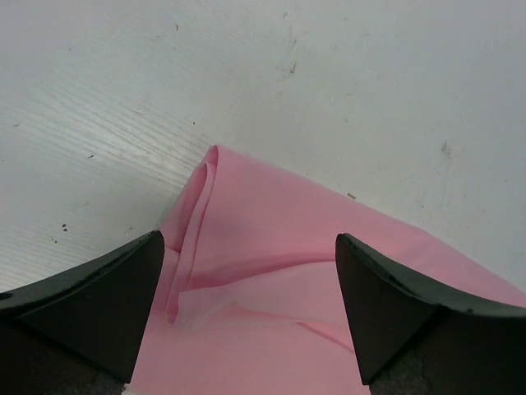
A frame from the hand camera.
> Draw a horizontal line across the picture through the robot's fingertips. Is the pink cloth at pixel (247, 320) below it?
yes
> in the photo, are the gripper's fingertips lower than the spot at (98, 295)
no
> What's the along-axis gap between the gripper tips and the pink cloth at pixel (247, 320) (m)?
0.011 m
